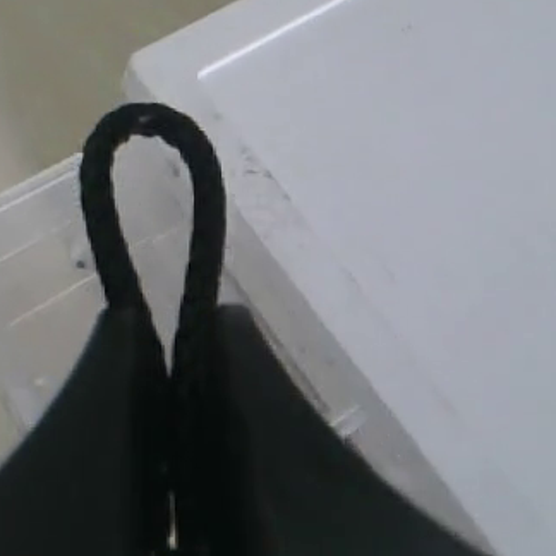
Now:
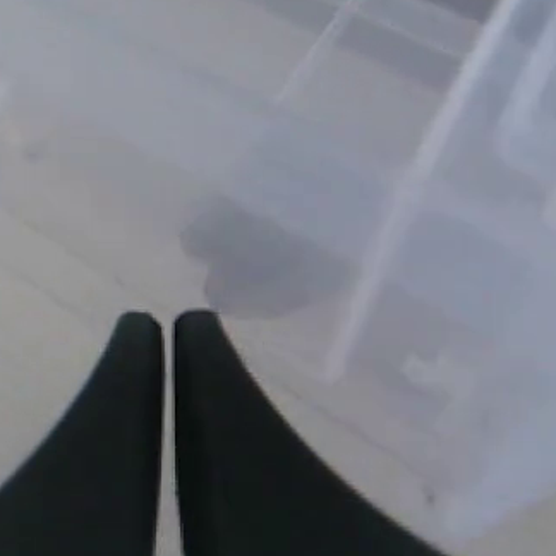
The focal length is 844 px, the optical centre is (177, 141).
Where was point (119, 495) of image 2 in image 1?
on the gripper
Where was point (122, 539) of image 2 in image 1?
on the gripper
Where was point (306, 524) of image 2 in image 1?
on the gripper
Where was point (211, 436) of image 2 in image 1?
on the gripper
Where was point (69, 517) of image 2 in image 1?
on the gripper
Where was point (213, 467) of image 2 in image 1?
on the gripper
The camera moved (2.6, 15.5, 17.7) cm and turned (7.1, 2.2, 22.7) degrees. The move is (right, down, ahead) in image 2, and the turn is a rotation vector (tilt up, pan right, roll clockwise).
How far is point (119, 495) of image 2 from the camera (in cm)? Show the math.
Same point in image 1: it moves with the camera, so can't triangulate
Depth by eye ≈ 7.2 cm
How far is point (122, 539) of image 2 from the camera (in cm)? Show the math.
Same point in image 1: it moves with the camera, so can't triangulate
Depth by eye ≈ 6.5 cm
